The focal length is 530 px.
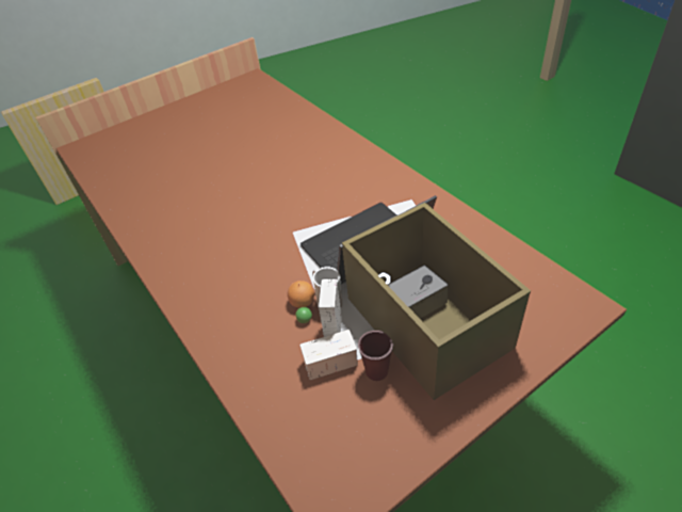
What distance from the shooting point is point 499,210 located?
2.732 m

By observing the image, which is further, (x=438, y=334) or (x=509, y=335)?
(x=438, y=334)

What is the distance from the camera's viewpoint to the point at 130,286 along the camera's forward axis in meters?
2.568

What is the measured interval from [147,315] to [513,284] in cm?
178.2

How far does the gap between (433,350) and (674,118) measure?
2.068m

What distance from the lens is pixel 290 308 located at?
1.482 m

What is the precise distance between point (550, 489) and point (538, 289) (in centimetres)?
75.7

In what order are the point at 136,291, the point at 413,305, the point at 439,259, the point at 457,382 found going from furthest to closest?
the point at 136,291 → the point at 439,259 → the point at 413,305 → the point at 457,382

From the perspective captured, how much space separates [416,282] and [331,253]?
30.6 cm

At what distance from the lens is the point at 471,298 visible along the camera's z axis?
1.394m

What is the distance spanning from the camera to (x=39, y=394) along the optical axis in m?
2.180

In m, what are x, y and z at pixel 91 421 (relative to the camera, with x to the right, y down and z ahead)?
(-0.975, 0.647, 2.071)

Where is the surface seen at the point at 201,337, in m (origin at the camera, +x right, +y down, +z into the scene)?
(-0.377, 0.221, 1.437)

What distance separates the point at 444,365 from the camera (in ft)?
3.827

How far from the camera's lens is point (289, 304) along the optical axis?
4.900 ft

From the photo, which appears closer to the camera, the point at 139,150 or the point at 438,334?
the point at 438,334

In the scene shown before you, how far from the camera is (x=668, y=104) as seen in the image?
8.016 ft

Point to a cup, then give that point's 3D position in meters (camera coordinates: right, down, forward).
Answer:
(375,349), at (0.085, 0.229, 1.305)

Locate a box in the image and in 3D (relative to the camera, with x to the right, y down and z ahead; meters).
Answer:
[329,307], at (-0.027, 0.123, 1.264)
